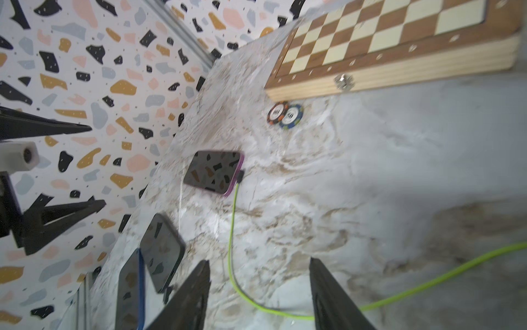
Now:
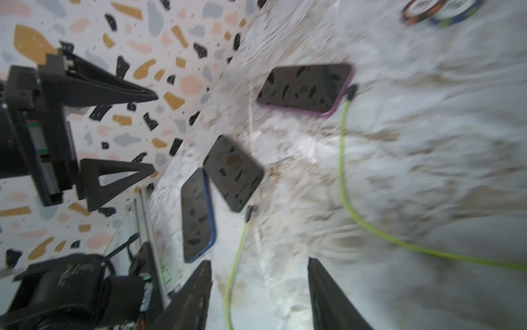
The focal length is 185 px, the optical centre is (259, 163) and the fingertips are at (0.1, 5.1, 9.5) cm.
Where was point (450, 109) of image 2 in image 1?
[286, 191]
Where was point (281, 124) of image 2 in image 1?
[200, 201]
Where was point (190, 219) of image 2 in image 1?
[122, 307]
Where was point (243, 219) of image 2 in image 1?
[163, 300]
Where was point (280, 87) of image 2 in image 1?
[200, 168]
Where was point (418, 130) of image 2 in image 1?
[271, 208]
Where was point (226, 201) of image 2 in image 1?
[153, 282]
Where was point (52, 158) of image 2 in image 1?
out of view
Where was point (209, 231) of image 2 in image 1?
[137, 318]
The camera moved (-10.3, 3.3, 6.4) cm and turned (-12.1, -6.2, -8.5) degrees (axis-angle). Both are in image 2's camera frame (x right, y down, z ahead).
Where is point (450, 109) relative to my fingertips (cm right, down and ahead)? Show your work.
In image 1: (286, 191)
Lens distortion: small
Corrected for the turn = (286, 191) rotated by (12.1, 6.2, 8.5) degrees = (305, 157)
Parallax in x = 305 − 450 = -145 px
Pixels from centre = 305 − 259 = 46 px
Depth = (focal length × move right − pixels from centre × move ahead) / parallax = (185 × (-10.3) − 46 × 6.4) / (-145) = (-1905.5 − 294.4) / (-145) = -2199.9 / (-145) = 15.2 cm
Right of the camera ≈ 15.7 cm
Down from the camera ≈ -4.2 cm
From the fingertips = (right, down, depth) − fingertips = (15.7, -4.2, 15.2) − (0.1, 5.1, 9.5) = (15.6, -9.3, 5.7) cm
Would closing now pinch that exact spot? no
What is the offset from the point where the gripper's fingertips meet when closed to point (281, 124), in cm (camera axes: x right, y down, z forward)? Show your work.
In image 1: (200, 201)
Lens distortion: small
Corrected for the turn = (200, 201) rotated by (12.1, 6.2, 8.5) degrees = (220, 154)
Parallax in x = 220 − 281 = -61 px
Pixels from centre = 220 − 259 = -39 px
Depth = (focal length × move right − pixels from centre × move ahead) / parallax = (185 × (-10.3) − (-39) × 6.4) / (-61) = (-1905.5 − (-249.6)) / (-61) = -1655.9 / (-61) = 27.1 cm
Right of the camera ≈ 3.3 cm
Down from the camera ≈ -5.4 cm
From the fingertips = (right, down, depth) − fingertips = (3.3, -5.4, 27.1) − (0.1, 5.1, 9.5) = (3.2, -10.5, 17.6) cm
Would closing now pinch that exact spot? no
